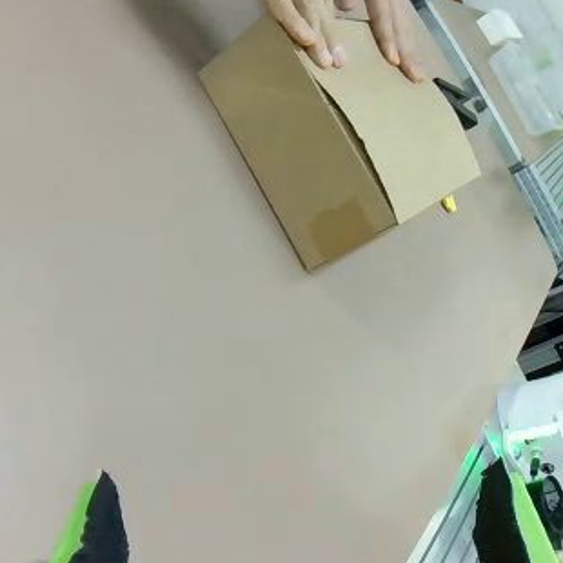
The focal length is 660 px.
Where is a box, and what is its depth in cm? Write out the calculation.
Location: (340, 133)
Opposite edges: (300, 48), (398, 224)
Apparent span = sqrt((398 - 300)^2 + (224 - 48)^2) = 201 px
Real span: about 14.3 cm
Distance from the camera = focal length * real span / apparent span = 660 * 14.3 / 201 = 47.0 cm
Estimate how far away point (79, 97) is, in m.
0.400
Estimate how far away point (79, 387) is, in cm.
32.4
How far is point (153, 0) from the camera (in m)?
0.499
